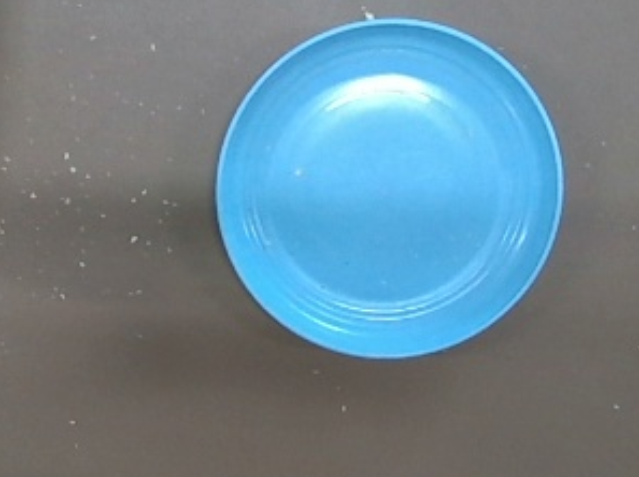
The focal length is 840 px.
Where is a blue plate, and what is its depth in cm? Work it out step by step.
Pixel: (392, 164)
Edge pixels: (218, 189), (562, 189)
Span in the image = 562 - 218 = 344 px
True span ≈ 19.8 cm
Depth = focal length · true span / span in the image = 840 · 19.8 / 344 = 48.3 cm
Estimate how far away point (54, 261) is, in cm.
52.0
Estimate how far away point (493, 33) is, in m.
0.489
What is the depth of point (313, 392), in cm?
53.0
